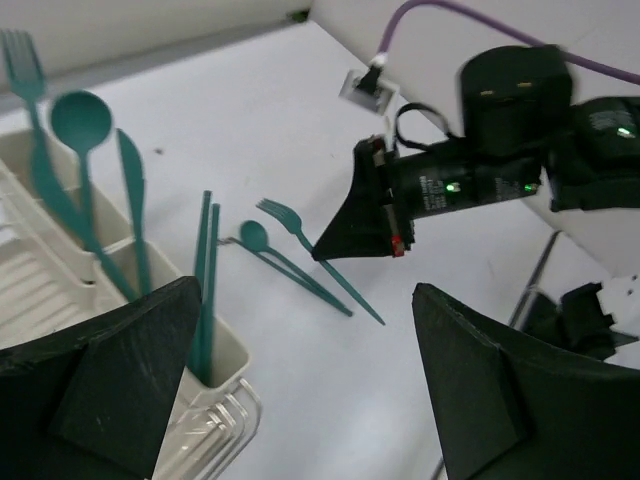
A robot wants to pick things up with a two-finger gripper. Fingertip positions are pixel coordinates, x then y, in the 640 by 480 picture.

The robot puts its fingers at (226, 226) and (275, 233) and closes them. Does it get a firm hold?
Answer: Yes

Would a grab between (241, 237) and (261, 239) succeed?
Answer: No

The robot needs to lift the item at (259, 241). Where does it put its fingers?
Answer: [[230, 236], [271, 240]]

